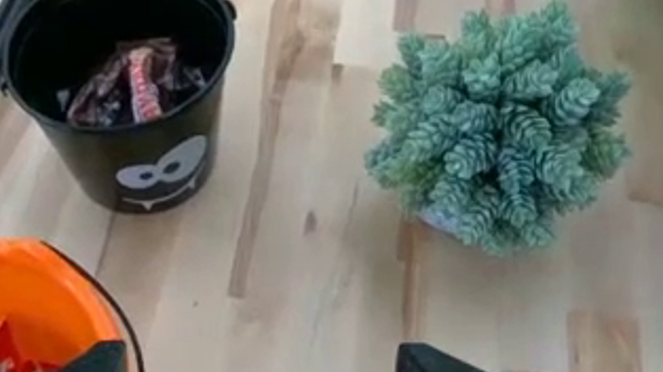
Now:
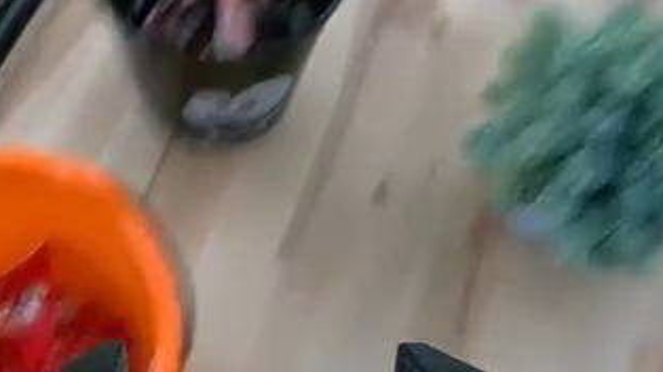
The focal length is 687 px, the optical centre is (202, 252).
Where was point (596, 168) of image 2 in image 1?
[473, 159]
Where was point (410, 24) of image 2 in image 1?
[310, 75]
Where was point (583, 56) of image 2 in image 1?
[440, 66]
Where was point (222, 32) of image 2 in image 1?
[136, 111]
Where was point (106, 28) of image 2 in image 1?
[37, 132]
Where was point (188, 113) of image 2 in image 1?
[121, 186]
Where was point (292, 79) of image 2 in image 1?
[207, 138]
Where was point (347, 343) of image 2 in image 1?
[304, 364]
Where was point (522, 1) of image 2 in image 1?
[403, 36]
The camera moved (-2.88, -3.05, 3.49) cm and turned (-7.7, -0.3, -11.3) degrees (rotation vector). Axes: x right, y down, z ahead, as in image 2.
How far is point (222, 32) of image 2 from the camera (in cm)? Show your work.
Match in image 1: (136, 111)
Lens distortion: small
Without the rotation = (136, 111) rotated by (7.7, 0.3, 11.3) degrees = (176, 2)
Parallax in x = 176 − 222 = -46 px
Pixels from centre = 176 − 202 = -26 px
Depth = (focal length × move right − pixels from centre × move ahead) ÷ parallax = (687 × (-2.88) − (-26) × 3.49) ÷ (-46) = (-1978.56 − (-90.74)) ÷ (-46) = -1887.82 ÷ (-46) = 41.0 cm
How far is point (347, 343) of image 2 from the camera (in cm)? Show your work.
Match in image 1: (304, 364)
Lens distortion: small
Without the rotation = (304, 364) rotated by (7.7, 0.3, 11.3) degrees = (292, 289)
Parallax in x = 292 − 347 = -55 px
Pixels from centre = 292 − 202 = 90 px
Depth = (focal length × move right − pixels from centre × move ahead) ÷ parallax = (687 × (-2.88) − 90 × 3.49) ÷ (-55) = (-1978.56 − 314.1) ÷ (-55) = -2292.66 ÷ (-55) = 41.7 cm
